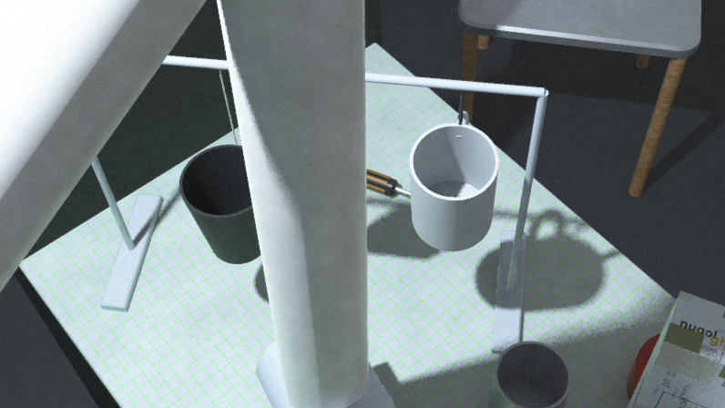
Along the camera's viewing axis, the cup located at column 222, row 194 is 40 inches out.
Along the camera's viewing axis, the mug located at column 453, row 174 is 38 inches out.
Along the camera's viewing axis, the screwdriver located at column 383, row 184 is 47 inches out.
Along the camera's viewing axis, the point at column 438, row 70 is 92 inches out.
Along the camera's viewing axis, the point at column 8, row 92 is 16 inches out.
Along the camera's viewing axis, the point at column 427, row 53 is 93 inches out.
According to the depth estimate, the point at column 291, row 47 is 20 inches from the camera.
